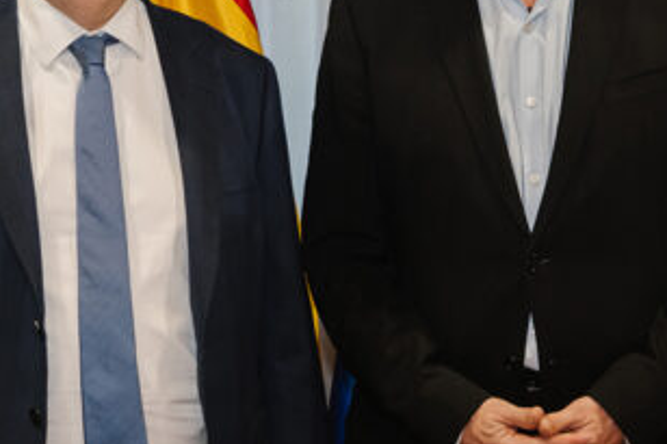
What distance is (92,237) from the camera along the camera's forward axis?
5.31ft

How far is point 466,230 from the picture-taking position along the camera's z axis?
68.5 inches

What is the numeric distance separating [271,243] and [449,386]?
31 cm

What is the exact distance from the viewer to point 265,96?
5.95 ft

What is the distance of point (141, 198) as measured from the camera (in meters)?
1.66

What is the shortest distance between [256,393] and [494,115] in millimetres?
495

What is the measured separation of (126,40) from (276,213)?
12.2 inches

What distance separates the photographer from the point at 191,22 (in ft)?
6.01

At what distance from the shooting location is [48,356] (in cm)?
160

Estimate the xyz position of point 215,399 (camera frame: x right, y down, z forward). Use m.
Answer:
(-0.15, 0.23, 1.63)

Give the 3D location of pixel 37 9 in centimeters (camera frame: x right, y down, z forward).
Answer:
(-39, -28, 171)

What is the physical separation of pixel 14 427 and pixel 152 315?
22 centimetres

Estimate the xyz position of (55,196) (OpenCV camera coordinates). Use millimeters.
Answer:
(-355, -33, 1628)

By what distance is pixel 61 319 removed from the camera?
1605 millimetres

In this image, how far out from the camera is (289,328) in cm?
176

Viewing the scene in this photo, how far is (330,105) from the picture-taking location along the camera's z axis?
72.7 inches

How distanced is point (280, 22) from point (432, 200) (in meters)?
0.92

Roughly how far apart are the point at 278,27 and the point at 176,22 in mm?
769
